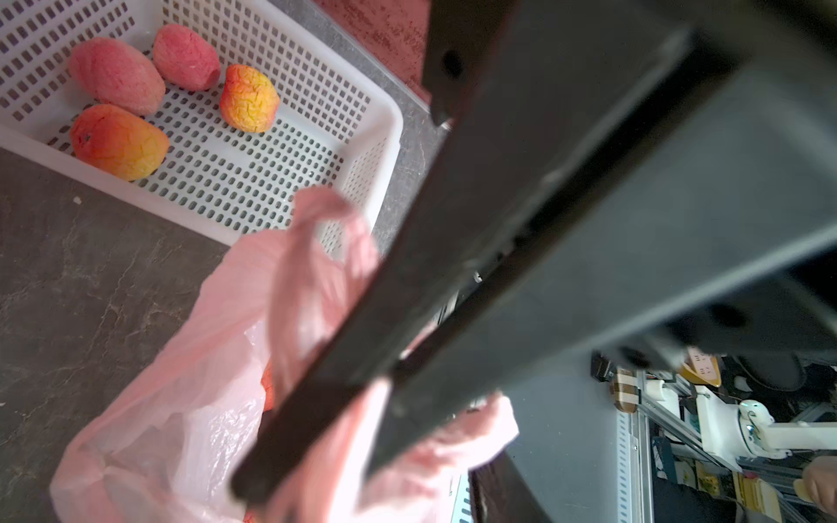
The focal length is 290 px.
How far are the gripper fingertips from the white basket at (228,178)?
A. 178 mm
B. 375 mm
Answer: B.
